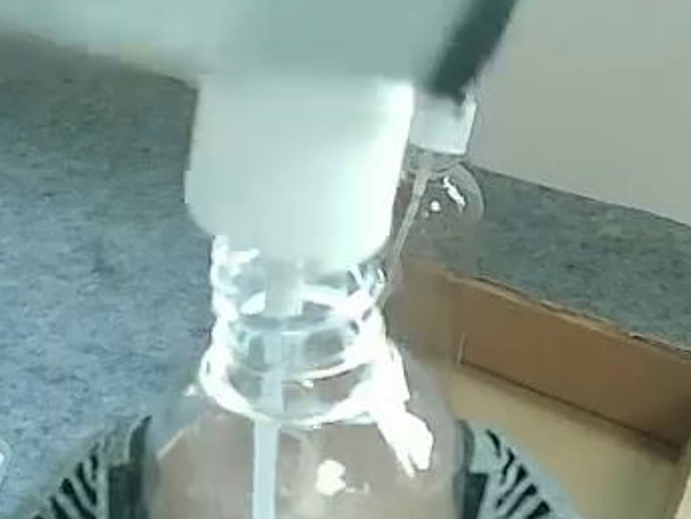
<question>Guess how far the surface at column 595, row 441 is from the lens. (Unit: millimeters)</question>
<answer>approx. 338 mm</answer>
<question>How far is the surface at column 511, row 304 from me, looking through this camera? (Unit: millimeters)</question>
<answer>approx. 347 mm</answer>
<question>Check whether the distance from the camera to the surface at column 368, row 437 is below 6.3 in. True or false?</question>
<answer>true</answer>
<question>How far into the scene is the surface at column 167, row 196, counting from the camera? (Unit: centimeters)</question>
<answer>approx. 46.8 cm</answer>
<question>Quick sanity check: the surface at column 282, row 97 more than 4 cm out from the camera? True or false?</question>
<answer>true</answer>
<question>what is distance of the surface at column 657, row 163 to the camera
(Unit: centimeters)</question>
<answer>approx. 46.6 cm</answer>
